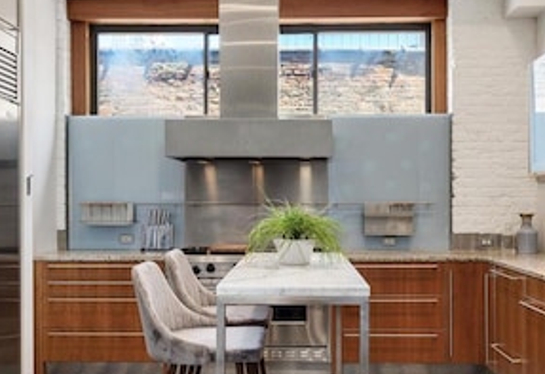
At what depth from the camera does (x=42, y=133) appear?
17.9 feet

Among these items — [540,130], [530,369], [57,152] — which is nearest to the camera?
[530,369]

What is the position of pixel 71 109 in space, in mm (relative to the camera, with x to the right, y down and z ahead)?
(-1667, -638, 5852)

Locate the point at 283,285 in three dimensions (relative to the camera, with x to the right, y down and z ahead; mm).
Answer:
(38, 324, 2269)

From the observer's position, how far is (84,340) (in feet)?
16.6

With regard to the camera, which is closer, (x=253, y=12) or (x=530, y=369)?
(x=530, y=369)

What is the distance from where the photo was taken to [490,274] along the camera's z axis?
4757 mm

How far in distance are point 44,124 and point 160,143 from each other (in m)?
0.90

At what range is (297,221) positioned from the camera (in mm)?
3071

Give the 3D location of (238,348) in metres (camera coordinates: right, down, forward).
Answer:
(-0.12, 0.58, 2.49)

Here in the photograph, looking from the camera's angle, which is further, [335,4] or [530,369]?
[335,4]

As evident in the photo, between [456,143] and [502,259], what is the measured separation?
1231mm

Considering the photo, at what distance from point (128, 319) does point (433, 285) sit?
223 cm

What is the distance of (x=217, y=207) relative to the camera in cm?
566

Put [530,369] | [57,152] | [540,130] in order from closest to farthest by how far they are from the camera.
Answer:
[530,369], [540,130], [57,152]

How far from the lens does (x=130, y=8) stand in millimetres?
5809

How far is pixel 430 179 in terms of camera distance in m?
5.66

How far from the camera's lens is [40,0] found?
5.39 m

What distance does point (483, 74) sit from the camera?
559cm

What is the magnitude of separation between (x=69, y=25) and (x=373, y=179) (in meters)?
2.80

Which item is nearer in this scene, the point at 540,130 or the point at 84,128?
the point at 540,130

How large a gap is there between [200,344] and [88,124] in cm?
366

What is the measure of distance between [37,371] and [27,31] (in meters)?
2.46
